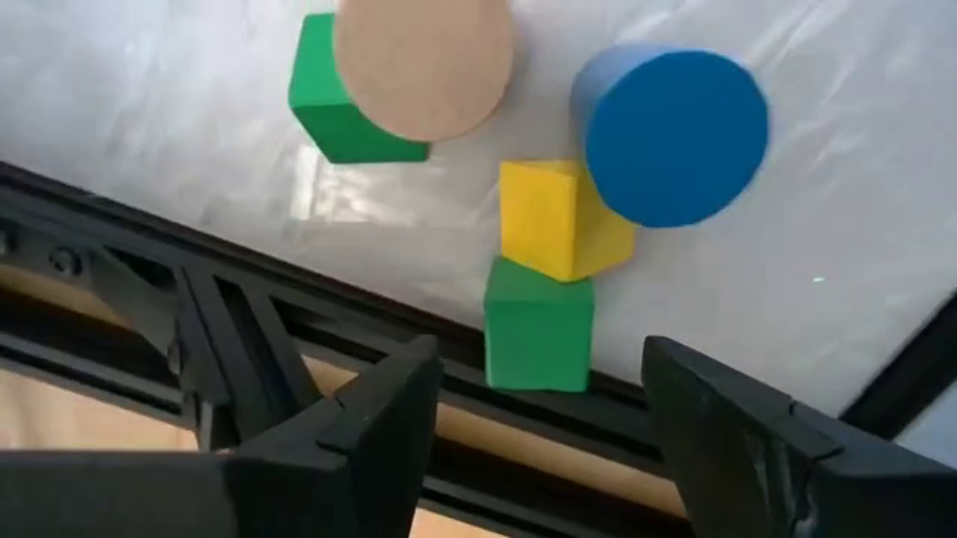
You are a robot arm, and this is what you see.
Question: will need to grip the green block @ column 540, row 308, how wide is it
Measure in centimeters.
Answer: 2.8 centimetres

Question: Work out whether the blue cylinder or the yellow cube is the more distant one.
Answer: The yellow cube

